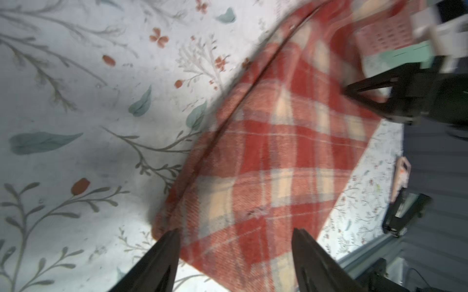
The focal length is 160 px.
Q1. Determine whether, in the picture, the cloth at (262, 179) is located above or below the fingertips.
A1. Above

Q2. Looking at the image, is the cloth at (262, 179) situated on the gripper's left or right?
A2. right

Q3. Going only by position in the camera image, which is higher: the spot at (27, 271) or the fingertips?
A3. The fingertips

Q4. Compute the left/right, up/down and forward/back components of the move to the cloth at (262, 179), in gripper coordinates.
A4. 3.1 centimeters to the right; 2.1 centimeters down; 7.8 centimeters forward

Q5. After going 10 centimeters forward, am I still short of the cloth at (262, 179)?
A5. No

